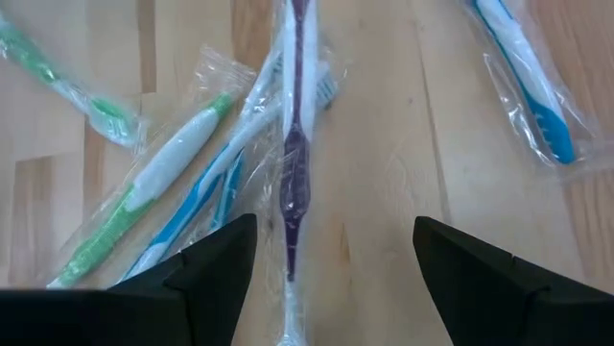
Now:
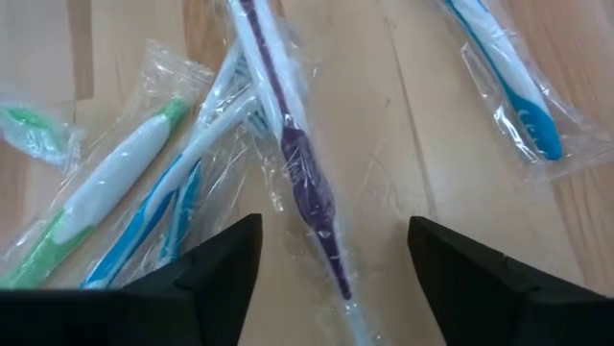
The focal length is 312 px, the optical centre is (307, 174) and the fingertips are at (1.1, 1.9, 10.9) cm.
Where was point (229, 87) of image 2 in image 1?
[269, 85]
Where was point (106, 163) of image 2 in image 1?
[165, 148]
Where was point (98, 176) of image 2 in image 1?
[159, 158]
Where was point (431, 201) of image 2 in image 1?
[444, 196]
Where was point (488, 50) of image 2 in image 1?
[510, 57]
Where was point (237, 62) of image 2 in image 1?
[277, 63]
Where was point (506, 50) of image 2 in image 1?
[526, 58]
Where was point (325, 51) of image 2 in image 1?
[355, 54]
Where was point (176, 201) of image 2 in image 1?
[224, 182]
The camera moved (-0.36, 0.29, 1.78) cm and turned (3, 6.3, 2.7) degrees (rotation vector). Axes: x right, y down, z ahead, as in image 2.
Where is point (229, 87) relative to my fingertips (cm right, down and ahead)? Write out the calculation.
Match in image 1: (269, 85)
Lens distortion: small
Corrected for the turn = (269, 85) rotated by (-3, -6.3, -2.7) degrees = (230, 104)
Shift in y = 104 - 87 = 17 px
Pixels from centre = 104 - 174 = -70 px
Depth = (focal length * move down - pixels from centre * move ahead) / shift = (312 * 0.29 - (-70) * 1.78) / 17 = (90.48 - (-124.6)) / 17 = 215.08 / 17 = 12.7 cm
Right of the camera = (x - centre x) * depth / focal length = (229 - 307) * 12.7 / 312 = -3.2 cm
Down from the camera = (y - centre y) * depth / focal length = (87 - 174) * 12.7 / 312 = -3.5 cm
Offset = (right, down, depth) - fingertips = (-3.2, -3.5, 12.7) - (1.1, 1.9, 10.9) = (-4.3, -5.4, 1.8) cm
Between the fingers? no
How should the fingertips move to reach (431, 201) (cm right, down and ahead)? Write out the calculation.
Match in image 1: (444, 196)
Lens distortion: small
Corrected for the turn = (444, 196) rotated by (-3, -6.3, -2.7) degrees = (407, 206)
Shift in x = 407 - 431 = -24 px
Pixels from centre = 407 - 307 = 100 px
Depth = (focal length * move right - pixels from centre * move ahead) / shift = (312 * (-0.36) - 100 * 1.78) / (-24) = (-112.32 - 178) / (-24) = -290.32 / (-24) = 12.1 cm
Right of the camera = (x - centre x) * depth / focal length = (431 - 307) * 12.1 / 312 = 4.8 cm
Down from the camera = (y - centre y) * depth / focal length = (201 - 174) * 12.1 / 312 = 1.0 cm
Offset = (right, down, depth) - fingertips = (4.8, 1.0, 12.1) - (1.1, 1.9, 10.9) = (3.7, -0.9, 1.2) cm
Between the fingers? maybe
